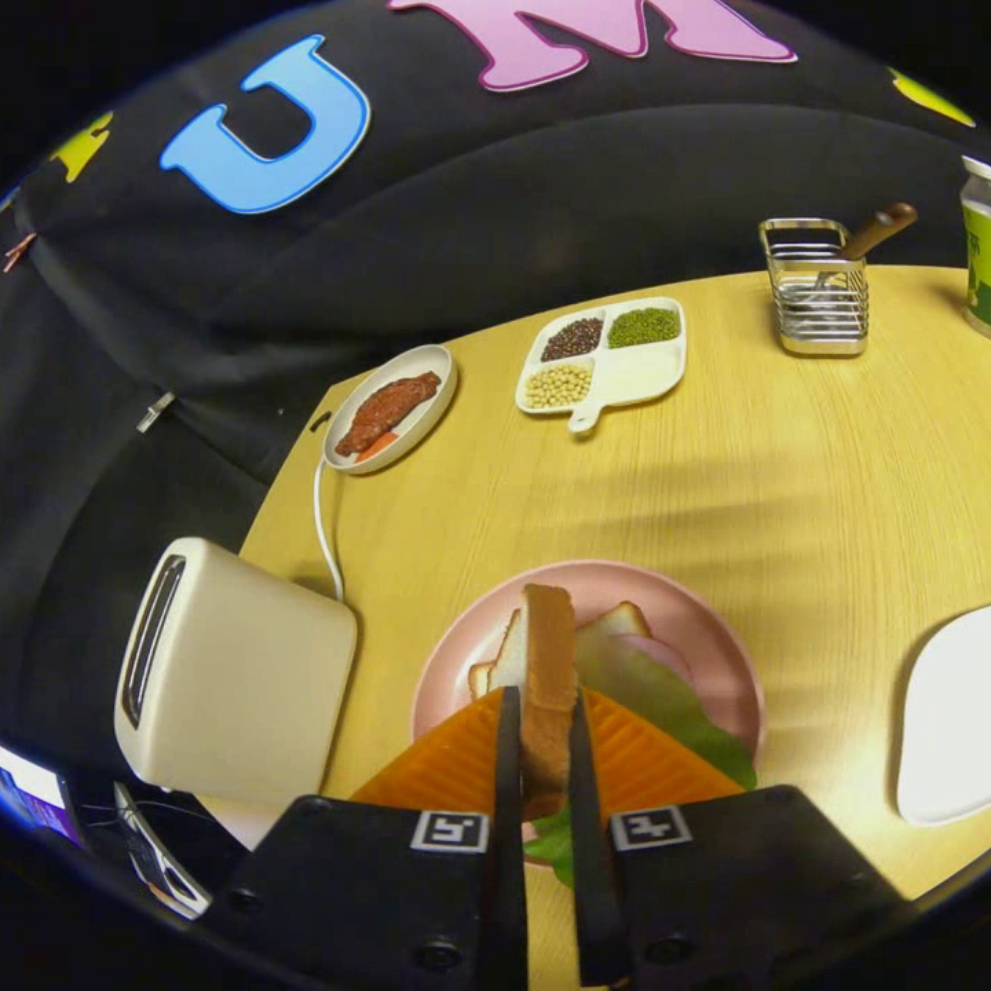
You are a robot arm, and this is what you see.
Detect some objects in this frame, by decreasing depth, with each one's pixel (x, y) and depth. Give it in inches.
- white divided dish: [435, 358]; 21.4 in
- cooked meat: [384, 409]; 20.3 in
- white divided dish: [631, 375]; 14.6 in
- metal wire rack: [821, 296]; 10.4 in
- white toaster: [231, 682]; 9.3 in
- green lettuce leaf: [617, 669]; 8.5 in
- pink plate: [715, 664]; 8.1 in

